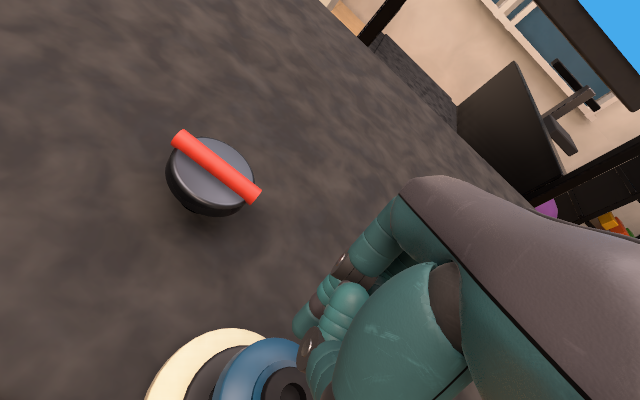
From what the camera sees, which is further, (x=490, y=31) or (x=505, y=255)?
(x=490, y=31)

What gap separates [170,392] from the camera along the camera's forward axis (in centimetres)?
20.2

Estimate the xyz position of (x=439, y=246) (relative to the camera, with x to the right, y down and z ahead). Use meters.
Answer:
(0.031, 0.012, 0.088)

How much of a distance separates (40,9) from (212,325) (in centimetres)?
31.5

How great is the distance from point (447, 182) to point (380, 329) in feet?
0.181

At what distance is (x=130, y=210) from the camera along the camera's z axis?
0.260m

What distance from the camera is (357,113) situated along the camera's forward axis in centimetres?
56.6

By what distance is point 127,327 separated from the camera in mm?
220

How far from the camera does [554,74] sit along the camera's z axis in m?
3.106

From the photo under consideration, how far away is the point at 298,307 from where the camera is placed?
11.96 inches

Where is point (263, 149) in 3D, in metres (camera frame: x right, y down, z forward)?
(-0.063, -0.056, 0.384)

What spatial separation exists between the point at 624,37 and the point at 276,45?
102.9 cm

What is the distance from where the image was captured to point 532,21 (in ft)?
9.685

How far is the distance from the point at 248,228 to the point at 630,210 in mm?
4887

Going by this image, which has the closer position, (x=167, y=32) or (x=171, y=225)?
(x=171, y=225)

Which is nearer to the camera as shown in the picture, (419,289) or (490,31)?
(419,289)

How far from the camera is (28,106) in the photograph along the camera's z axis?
25.5cm

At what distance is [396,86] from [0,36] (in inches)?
25.16

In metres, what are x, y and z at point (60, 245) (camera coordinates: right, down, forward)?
(-0.167, 0.029, 0.221)

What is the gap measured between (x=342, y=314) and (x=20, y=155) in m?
0.248

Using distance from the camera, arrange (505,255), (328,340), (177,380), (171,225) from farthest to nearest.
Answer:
(171,225) → (177,380) → (328,340) → (505,255)

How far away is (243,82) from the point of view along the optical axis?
1.398ft

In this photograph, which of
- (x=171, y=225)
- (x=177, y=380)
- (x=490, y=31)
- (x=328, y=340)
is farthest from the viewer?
(x=490, y=31)
